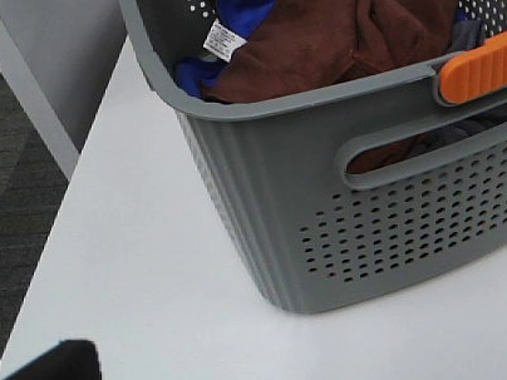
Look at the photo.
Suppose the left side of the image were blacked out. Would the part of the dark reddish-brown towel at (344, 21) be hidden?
no
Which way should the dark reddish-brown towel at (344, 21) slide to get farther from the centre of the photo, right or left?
right
